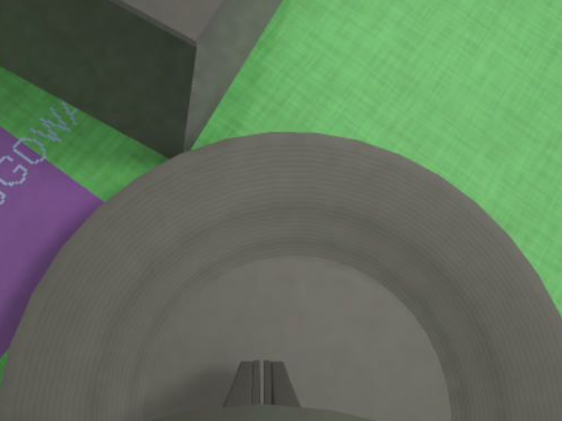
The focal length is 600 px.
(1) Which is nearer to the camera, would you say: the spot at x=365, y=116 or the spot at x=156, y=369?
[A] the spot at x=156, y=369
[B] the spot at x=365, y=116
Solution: [A] the spot at x=156, y=369
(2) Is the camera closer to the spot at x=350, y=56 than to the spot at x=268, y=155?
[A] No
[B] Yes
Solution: [A] No
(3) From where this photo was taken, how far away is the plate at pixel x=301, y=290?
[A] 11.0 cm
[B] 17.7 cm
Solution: [B] 17.7 cm
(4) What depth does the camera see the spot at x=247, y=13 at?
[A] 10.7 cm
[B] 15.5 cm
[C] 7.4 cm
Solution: [B] 15.5 cm
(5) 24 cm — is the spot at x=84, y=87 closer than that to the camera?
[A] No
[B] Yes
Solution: [B] Yes
